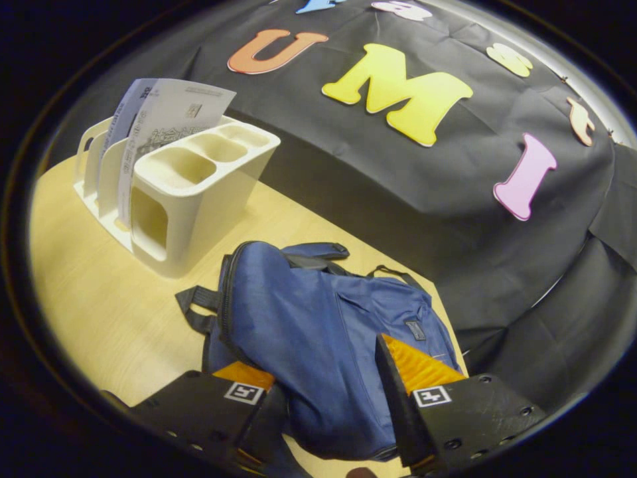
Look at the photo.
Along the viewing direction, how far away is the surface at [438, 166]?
21.0 inches
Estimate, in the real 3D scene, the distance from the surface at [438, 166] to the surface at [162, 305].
28.0 inches
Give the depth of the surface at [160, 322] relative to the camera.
7.5 inches
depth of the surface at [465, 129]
18.1 inches
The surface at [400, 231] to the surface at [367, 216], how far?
4.5 inches
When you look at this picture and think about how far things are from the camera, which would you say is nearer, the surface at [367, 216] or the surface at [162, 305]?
The surface at [162, 305]
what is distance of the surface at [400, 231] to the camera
25.7 inches
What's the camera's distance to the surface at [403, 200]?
23.8 inches
